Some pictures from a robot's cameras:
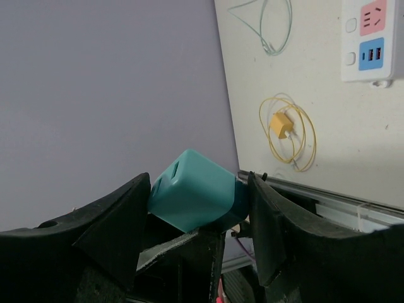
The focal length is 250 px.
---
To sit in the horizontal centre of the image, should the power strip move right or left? Left.
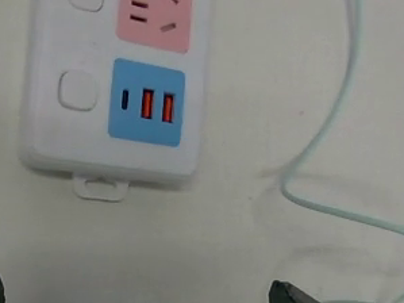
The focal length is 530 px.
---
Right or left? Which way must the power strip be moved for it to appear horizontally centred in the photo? Right.
